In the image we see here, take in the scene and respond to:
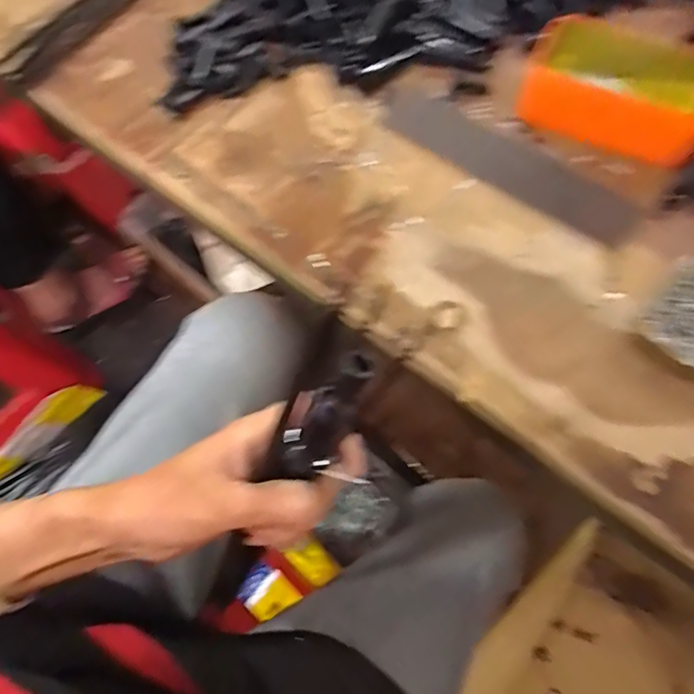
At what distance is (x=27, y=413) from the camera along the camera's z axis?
990 mm

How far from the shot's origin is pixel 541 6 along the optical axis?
465mm

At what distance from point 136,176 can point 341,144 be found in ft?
0.587

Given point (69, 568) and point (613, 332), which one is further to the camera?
point (613, 332)

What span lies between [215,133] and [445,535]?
43.9cm

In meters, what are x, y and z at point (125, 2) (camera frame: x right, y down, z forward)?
(-0.222, -0.345, 0.506)

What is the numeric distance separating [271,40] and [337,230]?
20.9cm

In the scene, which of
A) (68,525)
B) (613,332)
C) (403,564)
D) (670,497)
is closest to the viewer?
(68,525)

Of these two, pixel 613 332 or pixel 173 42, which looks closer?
pixel 613 332

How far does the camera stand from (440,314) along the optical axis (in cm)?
37.1

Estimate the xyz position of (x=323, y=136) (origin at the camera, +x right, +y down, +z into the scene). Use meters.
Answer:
(-0.020, -0.181, 0.435)

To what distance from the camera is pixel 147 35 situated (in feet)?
1.598

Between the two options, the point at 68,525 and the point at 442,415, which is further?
the point at 442,415

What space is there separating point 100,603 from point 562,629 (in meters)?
0.682

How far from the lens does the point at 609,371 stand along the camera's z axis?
346mm

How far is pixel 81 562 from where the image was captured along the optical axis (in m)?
0.291

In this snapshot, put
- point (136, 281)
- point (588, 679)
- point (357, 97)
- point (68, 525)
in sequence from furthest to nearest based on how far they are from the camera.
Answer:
1. point (136, 281)
2. point (588, 679)
3. point (357, 97)
4. point (68, 525)

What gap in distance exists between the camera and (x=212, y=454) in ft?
0.858

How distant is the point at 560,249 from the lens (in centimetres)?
38.7

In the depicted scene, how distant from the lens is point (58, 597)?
0.379 metres

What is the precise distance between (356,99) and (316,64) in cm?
5.4

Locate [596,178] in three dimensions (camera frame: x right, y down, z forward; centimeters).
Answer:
(20.3, -13.7, 41.1)

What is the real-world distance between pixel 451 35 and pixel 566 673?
841 millimetres
